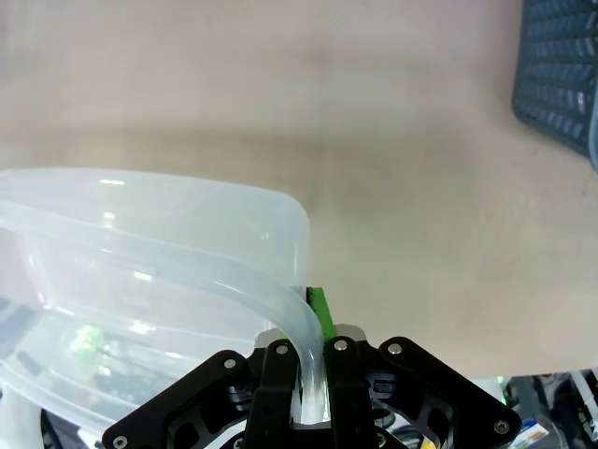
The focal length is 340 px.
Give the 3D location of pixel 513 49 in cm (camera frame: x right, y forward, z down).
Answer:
(17.7, 21.3, -15.1)

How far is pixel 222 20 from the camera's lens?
233mm

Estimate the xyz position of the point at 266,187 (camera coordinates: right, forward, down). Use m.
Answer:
(-0.029, 0.294, -0.038)

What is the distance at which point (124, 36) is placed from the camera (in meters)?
0.243

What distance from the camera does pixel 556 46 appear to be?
0.160 metres

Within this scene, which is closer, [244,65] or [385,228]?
[244,65]

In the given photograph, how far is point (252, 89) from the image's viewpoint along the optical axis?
258 millimetres

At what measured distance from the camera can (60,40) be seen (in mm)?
245

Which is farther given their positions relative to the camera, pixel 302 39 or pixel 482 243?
pixel 482 243

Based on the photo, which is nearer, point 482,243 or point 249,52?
point 249,52

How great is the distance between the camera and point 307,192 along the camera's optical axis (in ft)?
0.955

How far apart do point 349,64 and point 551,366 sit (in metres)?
0.462

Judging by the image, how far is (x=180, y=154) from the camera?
0.289m

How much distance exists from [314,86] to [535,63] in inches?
7.10

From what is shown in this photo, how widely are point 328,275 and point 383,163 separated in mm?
120

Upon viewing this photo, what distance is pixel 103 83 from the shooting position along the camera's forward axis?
0.867ft

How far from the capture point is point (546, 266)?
294 millimetres

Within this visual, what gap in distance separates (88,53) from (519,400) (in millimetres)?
1946

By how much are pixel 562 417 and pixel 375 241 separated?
212.1 centimetres

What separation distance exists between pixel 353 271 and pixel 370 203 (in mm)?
71

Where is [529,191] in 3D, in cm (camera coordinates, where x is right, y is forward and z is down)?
(21.3, 26.4, -3.7)
